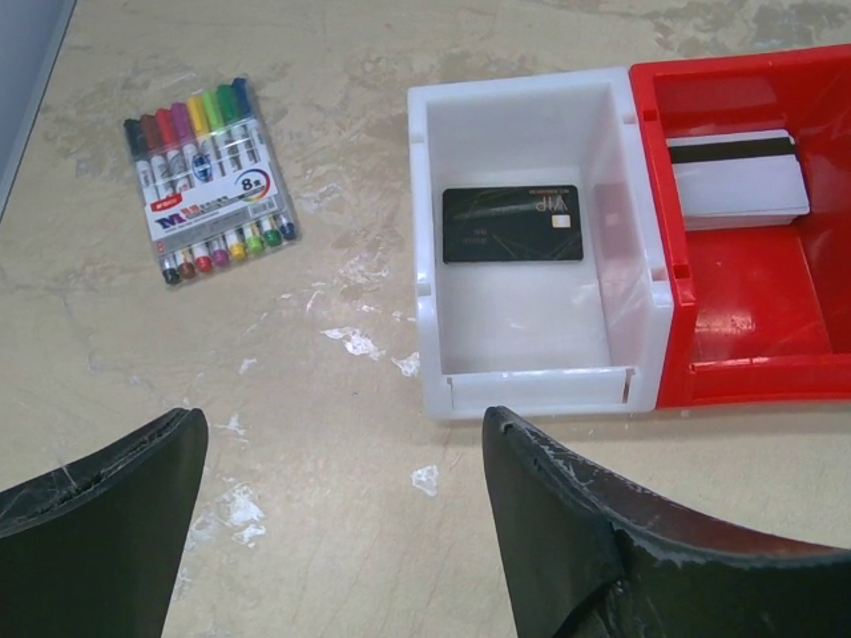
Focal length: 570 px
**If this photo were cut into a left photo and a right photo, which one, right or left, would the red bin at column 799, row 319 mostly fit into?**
Right.

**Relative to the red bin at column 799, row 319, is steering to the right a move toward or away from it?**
Toward.

